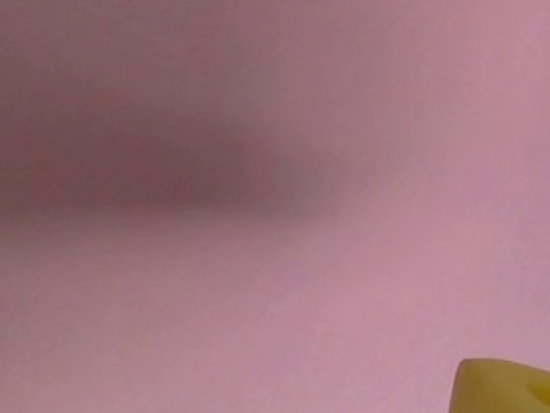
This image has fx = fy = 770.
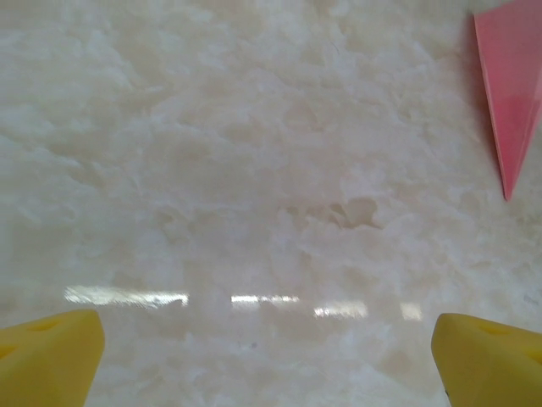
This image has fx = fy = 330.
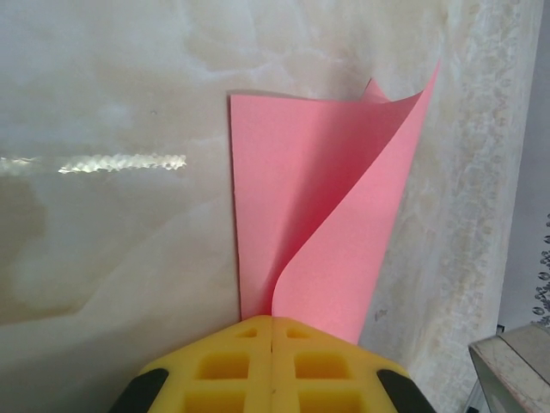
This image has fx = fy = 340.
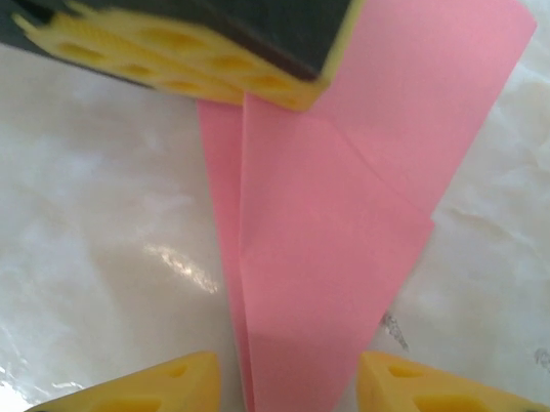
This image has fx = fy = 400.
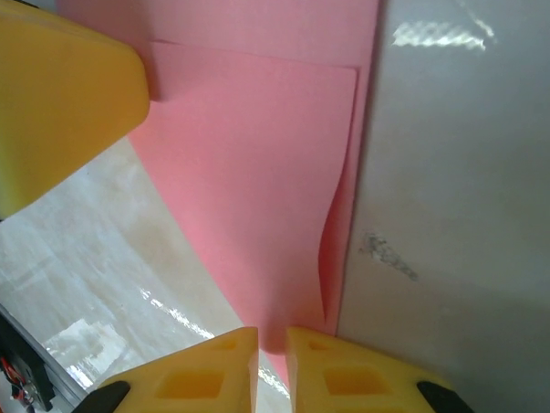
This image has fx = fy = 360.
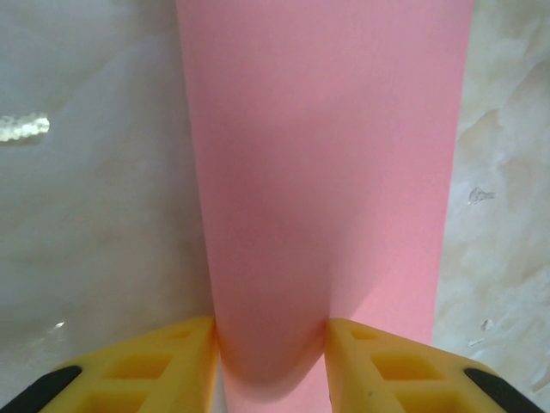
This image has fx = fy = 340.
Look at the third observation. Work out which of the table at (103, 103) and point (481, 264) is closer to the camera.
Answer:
the table at (103, 103)
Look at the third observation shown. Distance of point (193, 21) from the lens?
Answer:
6.8 cm
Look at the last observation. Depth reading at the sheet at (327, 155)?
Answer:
9.1 cm
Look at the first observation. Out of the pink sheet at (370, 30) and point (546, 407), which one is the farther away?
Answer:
the pink sheet at (370, 30)
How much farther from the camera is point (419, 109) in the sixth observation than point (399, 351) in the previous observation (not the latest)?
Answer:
3.0 cm
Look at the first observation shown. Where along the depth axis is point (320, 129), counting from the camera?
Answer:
11.3 cm
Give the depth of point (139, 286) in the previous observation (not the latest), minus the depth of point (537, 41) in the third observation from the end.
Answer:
-2.0 cm
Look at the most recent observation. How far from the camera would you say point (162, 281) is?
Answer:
8.7 cm
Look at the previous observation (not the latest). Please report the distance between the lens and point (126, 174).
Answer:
10.9 cm
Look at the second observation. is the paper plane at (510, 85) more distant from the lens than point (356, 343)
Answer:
yes
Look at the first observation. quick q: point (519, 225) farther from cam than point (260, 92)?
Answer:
yes
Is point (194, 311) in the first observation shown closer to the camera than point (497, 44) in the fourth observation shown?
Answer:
yes
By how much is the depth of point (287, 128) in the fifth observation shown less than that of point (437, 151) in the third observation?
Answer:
12.5 cm
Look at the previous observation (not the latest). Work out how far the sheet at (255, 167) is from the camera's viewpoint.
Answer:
7.6 cm
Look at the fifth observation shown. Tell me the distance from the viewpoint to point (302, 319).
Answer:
8.5 cm
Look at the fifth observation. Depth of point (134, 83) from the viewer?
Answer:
8.0 cm
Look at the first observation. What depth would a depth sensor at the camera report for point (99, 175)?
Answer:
9.3 cm
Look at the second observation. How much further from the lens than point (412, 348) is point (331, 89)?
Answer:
4.8 cm
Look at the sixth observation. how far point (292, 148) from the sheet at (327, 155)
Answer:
1.1 cm
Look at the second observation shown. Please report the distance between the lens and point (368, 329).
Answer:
24.7 cm
